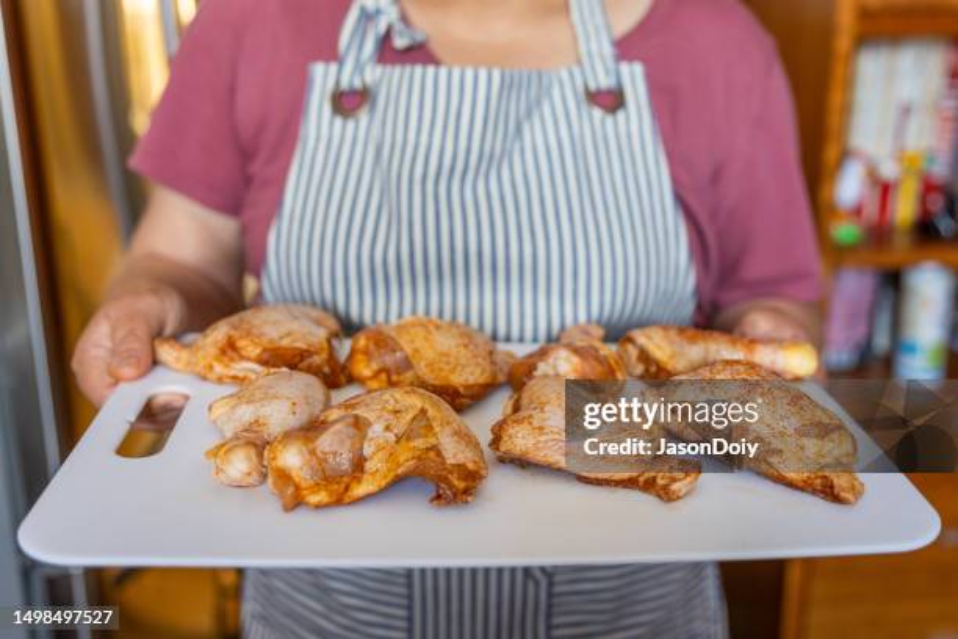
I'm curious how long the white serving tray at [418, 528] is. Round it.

17 inches.

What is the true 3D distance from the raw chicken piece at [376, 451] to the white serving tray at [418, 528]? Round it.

2 inches.

